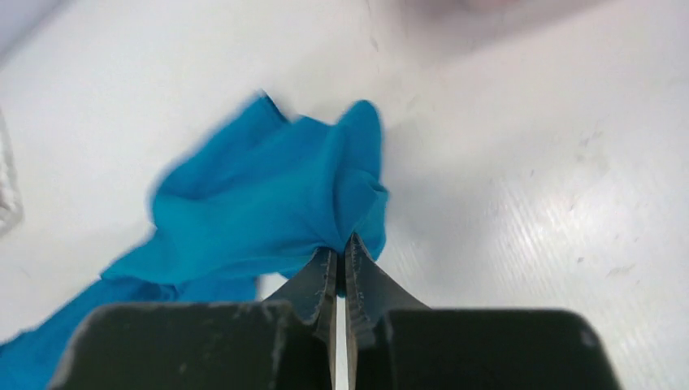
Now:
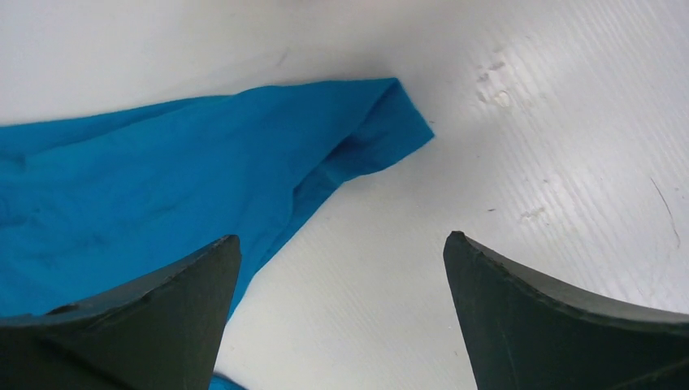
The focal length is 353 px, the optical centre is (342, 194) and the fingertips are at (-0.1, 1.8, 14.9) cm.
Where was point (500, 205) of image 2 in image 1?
[590, 255]
